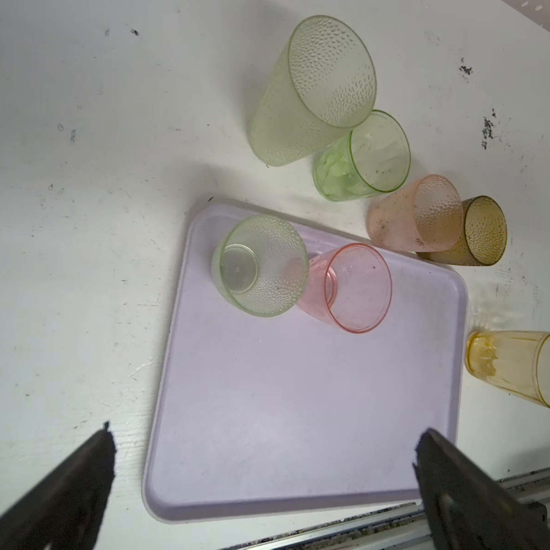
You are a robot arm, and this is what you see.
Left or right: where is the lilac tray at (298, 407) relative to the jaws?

right

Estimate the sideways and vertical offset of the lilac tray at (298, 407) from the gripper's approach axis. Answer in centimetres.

3.8 cm to the right, 18.3 cm down

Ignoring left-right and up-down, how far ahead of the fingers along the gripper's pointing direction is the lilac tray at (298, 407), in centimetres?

17.0 cm

